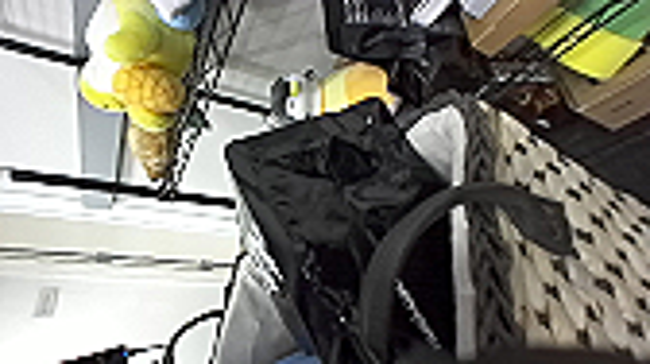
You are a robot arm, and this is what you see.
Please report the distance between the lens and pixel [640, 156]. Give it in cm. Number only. 76.2
